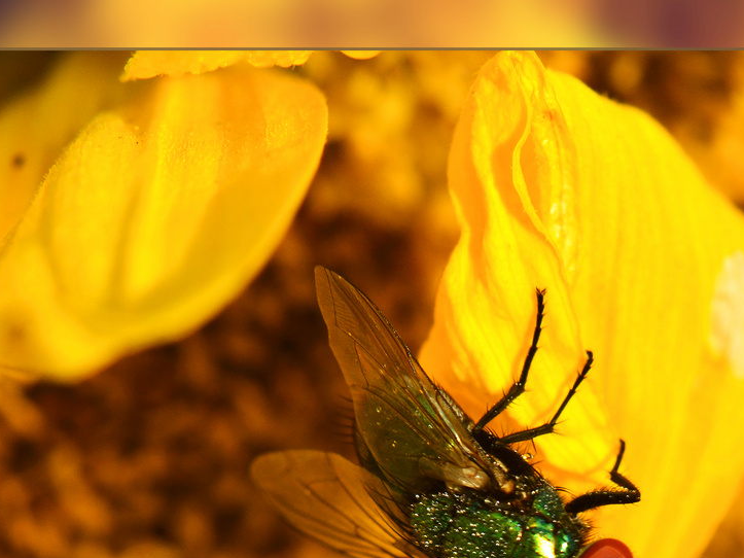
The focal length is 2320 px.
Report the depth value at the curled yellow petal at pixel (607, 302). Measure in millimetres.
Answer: About 50 mm from the camera.
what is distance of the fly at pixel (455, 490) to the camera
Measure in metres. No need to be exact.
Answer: Somewhere near 0.05 m.
